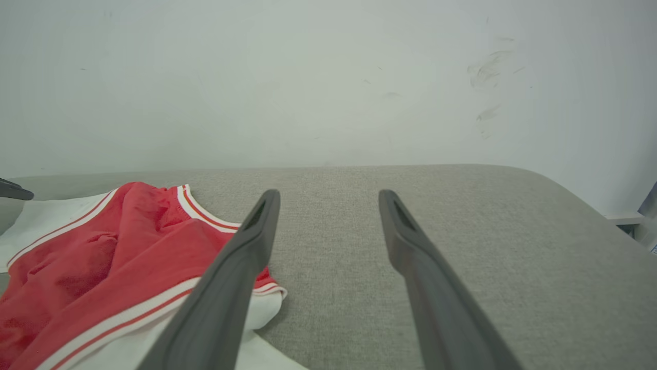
[request] Looking at this photo, what's the depth of pixel (226, 214), in centimeters? No need to be exact. Just the number.
[reply] 28
[request] Need depth of the garment at (102, 256) from the camera. Use centimeters. No need to be exact. Just the number.
[reply] 17
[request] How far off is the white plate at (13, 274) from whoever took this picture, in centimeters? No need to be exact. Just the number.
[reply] No white plate visible
[request] Is a white wall in the frame? (Y/N)
[reply] Y
